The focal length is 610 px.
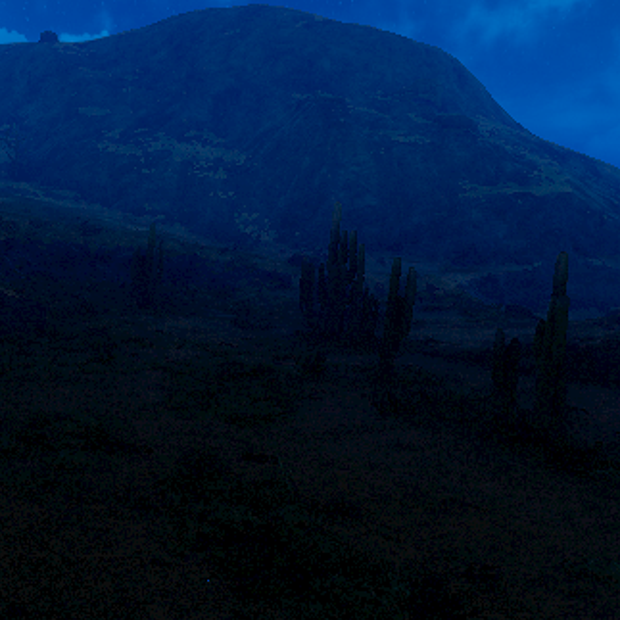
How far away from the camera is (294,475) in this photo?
10.2 m

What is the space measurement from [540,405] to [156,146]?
66242 millimetres

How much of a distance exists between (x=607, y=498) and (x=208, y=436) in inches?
266

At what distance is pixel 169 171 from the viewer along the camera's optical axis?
64784 millimetres

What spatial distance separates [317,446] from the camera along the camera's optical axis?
11.9 m

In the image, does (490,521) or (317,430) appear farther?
(317,430)

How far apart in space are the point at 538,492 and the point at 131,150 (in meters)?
66.7

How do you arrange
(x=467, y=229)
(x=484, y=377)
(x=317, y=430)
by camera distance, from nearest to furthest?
(x=317, y=430) → (x=484, y=377) → (x=467, y=229)

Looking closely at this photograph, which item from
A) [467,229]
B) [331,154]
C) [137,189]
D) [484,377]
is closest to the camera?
[484,377]

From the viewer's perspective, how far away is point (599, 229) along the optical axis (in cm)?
5689

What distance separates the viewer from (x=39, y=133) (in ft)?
243

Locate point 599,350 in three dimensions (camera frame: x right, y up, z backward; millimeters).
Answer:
(8626, -1231, -20555)

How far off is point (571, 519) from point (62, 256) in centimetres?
3046

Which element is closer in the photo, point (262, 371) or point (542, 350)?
point (542, 350)

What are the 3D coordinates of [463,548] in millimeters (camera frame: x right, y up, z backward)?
(1920, -3073, -8381)

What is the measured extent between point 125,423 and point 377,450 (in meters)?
4.94

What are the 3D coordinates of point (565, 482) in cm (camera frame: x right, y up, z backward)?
(426, -296, -1142)

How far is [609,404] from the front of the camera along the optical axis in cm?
1785

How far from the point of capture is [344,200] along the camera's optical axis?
197ft

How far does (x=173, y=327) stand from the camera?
24522mm

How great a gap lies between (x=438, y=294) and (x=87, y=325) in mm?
23555

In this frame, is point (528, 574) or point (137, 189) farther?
point (137, 189)

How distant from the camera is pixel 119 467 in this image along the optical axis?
966cm
